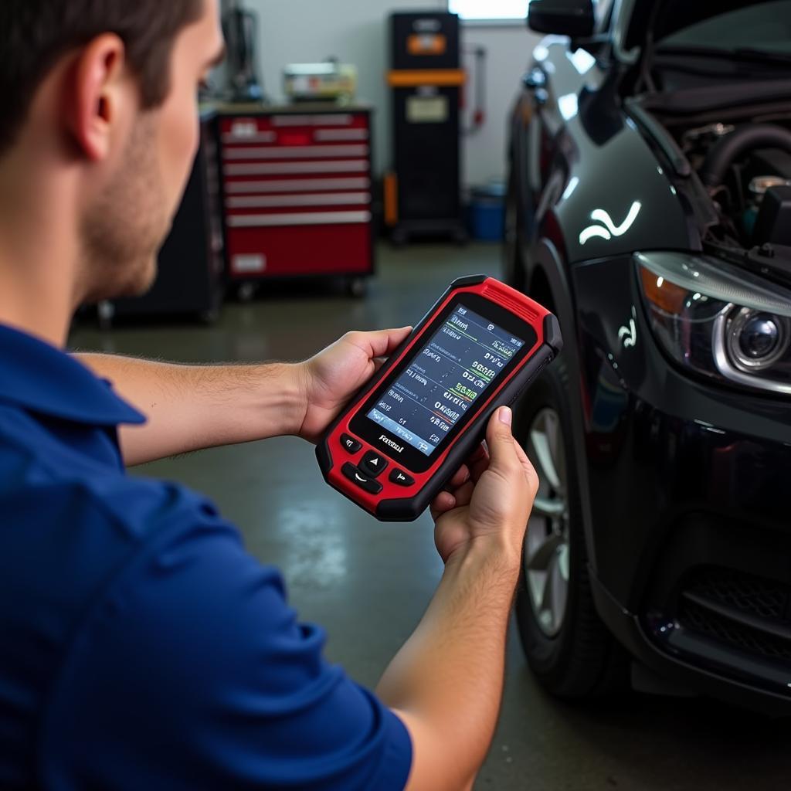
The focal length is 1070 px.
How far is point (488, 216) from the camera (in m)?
6.54
